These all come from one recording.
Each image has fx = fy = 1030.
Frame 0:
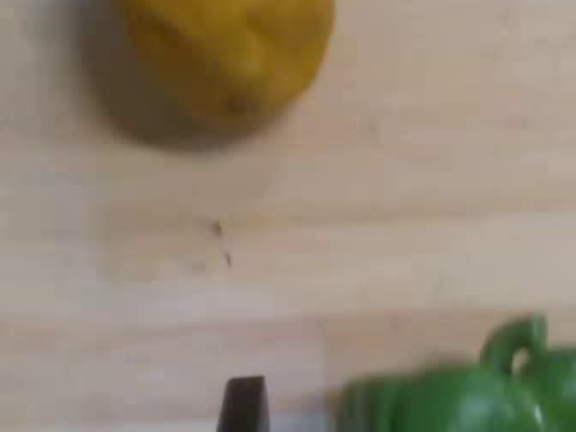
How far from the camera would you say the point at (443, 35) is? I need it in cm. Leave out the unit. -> 28.7
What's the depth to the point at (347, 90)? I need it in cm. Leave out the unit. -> 28.3
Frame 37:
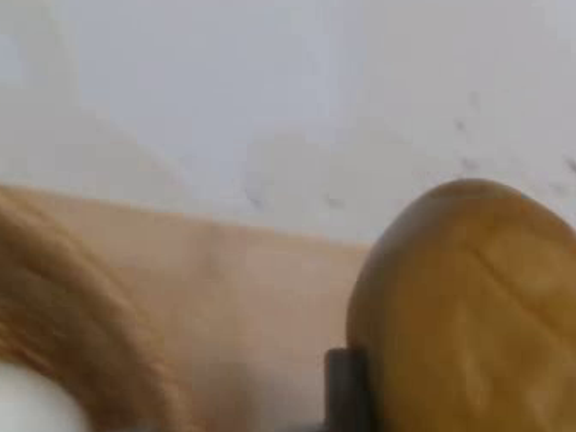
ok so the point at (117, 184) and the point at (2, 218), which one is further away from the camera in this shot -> point at (117, 184)
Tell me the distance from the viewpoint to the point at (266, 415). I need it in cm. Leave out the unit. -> 34.4
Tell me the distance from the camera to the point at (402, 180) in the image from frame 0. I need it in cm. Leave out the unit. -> 27.6
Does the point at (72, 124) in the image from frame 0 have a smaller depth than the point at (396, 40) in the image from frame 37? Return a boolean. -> True
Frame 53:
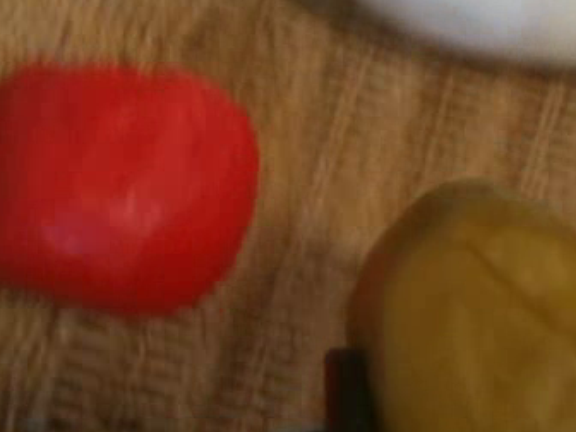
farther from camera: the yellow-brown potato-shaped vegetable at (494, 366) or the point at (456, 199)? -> point at (456, 199)
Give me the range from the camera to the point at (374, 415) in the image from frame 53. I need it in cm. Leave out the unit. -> 16.4
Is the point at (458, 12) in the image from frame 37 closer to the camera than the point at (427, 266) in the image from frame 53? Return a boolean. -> False
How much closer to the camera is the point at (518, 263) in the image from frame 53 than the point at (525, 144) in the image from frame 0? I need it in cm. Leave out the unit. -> 11.0
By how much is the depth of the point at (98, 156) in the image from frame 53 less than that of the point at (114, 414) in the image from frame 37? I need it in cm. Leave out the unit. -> 7.3
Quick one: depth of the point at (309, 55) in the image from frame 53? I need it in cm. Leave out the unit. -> 31.1
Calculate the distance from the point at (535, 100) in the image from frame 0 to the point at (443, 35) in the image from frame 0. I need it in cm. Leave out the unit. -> 3.1
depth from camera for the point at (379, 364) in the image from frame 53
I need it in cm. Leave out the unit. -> 16.6
